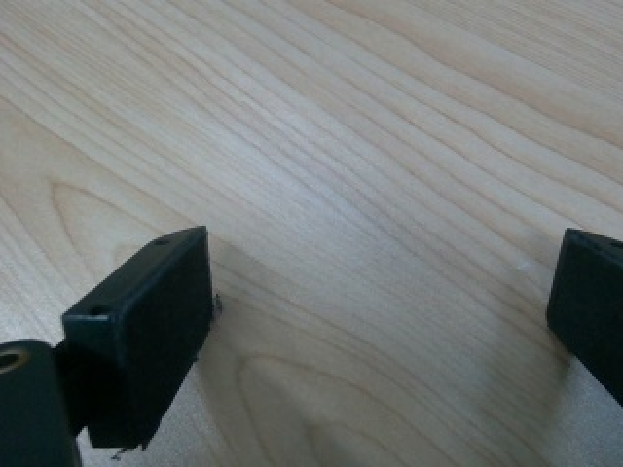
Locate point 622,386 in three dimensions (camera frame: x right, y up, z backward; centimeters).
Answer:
(5.2, -2.6, -6.7)

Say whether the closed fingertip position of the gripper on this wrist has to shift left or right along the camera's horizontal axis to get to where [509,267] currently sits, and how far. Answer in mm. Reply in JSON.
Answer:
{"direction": "right", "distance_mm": 34}

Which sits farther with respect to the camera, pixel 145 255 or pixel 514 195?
pixel 514 195

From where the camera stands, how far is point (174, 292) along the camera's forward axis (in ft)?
0.251

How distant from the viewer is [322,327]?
0.099 m

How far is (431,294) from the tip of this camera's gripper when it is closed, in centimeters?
1.8

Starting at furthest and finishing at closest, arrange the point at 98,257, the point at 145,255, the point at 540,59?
the point at 540,59, the point at 98,257, the point at 145,255

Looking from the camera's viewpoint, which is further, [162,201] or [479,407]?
[162,201]

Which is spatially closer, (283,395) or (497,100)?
(283,395)

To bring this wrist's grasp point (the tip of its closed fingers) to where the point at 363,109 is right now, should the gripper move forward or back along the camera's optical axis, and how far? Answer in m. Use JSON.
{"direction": "forward", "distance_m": 0.019}

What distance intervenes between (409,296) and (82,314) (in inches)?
2.72

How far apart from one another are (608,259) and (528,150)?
5.8 cm

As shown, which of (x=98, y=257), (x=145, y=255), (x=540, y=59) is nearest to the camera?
(x=145, y=255)

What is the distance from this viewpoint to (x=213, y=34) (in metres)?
0.150

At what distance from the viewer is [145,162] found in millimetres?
125

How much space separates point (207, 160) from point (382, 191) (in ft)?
0.168

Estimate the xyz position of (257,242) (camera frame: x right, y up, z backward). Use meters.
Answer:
(-0.014, -0.002, -0.111)

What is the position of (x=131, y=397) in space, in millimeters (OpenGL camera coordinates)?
(-27, -24, -64)

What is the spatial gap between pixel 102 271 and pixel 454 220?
9.2 cm

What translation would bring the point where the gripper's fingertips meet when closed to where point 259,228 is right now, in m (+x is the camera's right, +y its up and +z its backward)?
(-0.029, 0.010, -0.001)

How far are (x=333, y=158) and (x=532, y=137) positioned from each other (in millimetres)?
60

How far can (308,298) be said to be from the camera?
10.3 cm

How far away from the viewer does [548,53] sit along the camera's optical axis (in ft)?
0.450

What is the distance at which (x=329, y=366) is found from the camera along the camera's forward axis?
95 mm

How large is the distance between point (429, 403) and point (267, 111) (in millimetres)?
94

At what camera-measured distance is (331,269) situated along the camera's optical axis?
0.348 ft

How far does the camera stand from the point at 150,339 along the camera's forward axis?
6.9 centimetres
